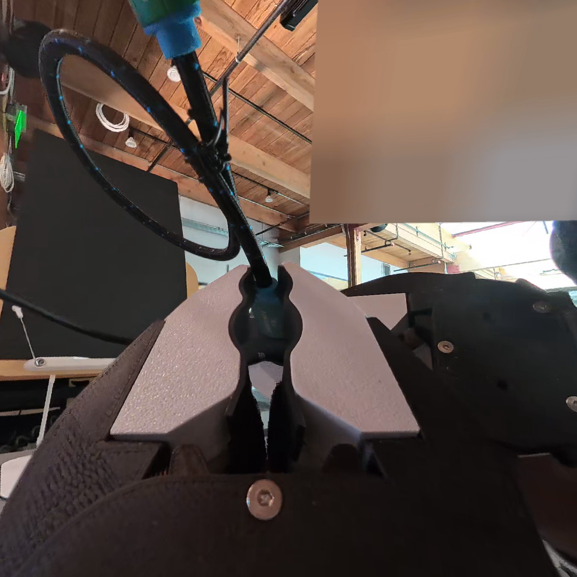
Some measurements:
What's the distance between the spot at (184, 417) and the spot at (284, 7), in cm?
259.1 centimetres
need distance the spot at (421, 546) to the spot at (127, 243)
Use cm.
63.4 centimetres
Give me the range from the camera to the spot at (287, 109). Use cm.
338.0 centimetres
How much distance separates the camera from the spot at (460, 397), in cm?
12.2 centimetres
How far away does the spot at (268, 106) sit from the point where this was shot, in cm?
333.9 centimetres
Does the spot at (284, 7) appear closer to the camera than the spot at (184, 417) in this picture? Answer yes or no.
No
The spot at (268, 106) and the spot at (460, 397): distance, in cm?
382.3 centimetres
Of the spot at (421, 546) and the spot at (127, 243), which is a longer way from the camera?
The spot at (127, 243)
